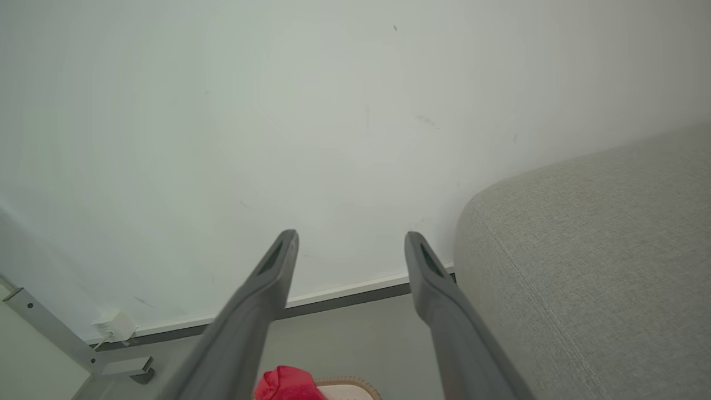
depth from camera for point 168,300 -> Estimated at 80.8 cm.
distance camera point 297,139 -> 54.9 cm or so.
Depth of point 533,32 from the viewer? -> Point 533,32 sits about 43.7 cm away.
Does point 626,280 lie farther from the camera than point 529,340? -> No.
